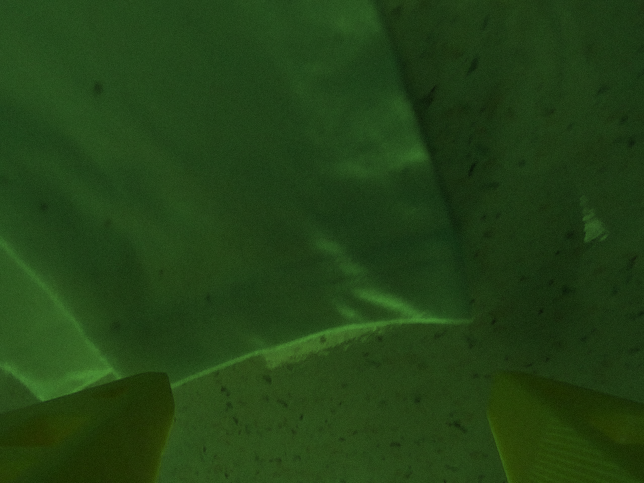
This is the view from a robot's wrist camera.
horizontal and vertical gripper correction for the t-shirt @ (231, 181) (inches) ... left by 1.0, up by 1.7
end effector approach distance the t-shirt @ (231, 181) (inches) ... 1.2
